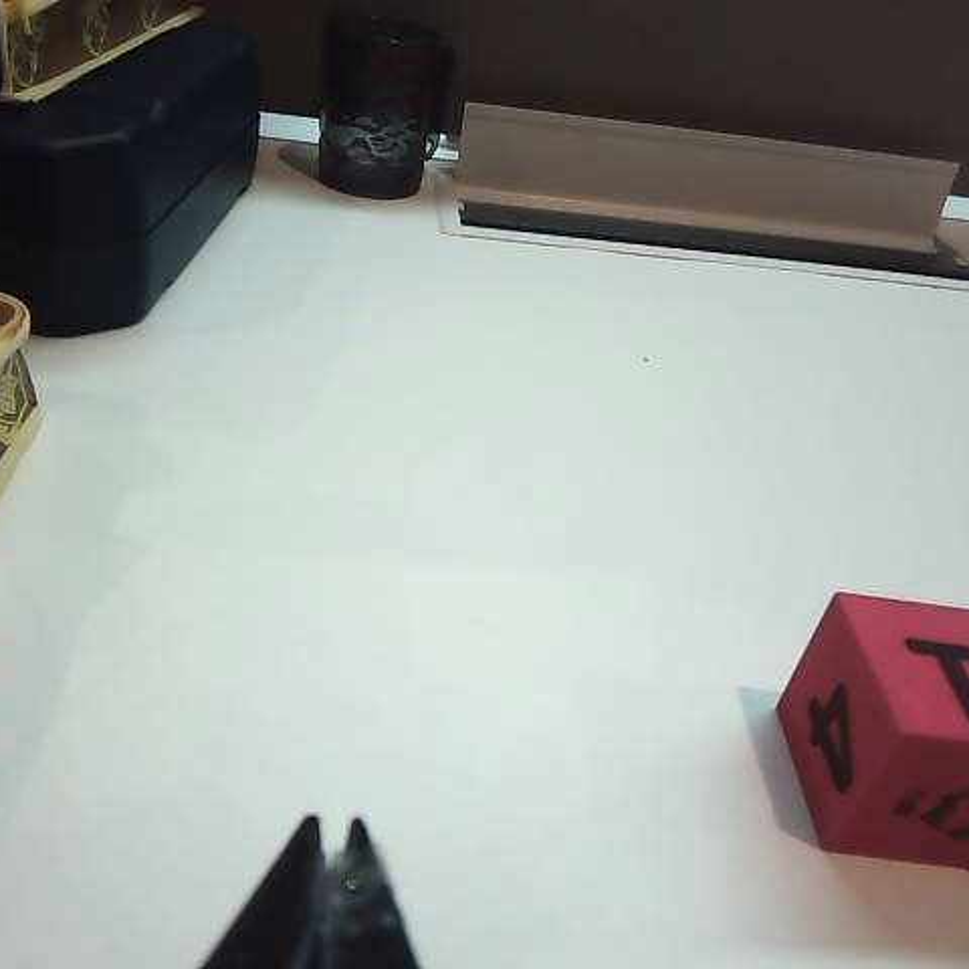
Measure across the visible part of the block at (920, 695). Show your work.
True span: about 6.9 cm
Endpoints: (900, 859), (932, 604)
Apparent span = sqrt((932 - 900)^2 + (859 - 604)^2) = 257 px
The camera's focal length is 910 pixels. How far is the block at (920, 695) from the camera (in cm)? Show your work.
Depth = focal length * true span / apparent span = 910 * 6.9 / 257 = 24.4 cm
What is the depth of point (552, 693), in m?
0.283
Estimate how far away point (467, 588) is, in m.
0.318
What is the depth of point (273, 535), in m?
0.330
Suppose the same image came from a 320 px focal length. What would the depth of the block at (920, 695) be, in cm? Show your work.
Depth = focal length * true span / apparent span = 320 * 6.9 / 257 = 8.6 cm
